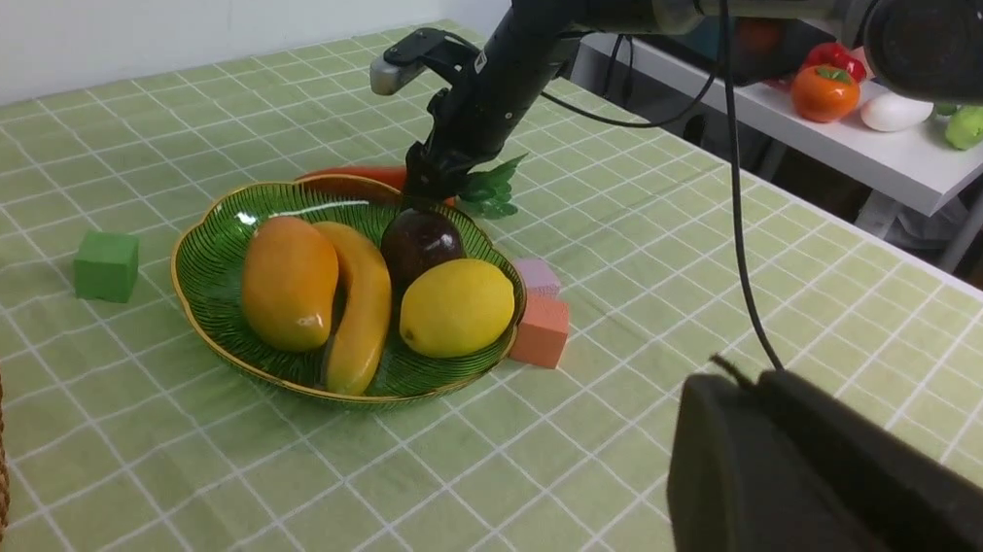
To guide a person at the camera from the mango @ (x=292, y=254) to the lemon, do I say go left or right? -> right
If the mango is the target, which direction of camera turn would worsen the aim, left or right? -> right
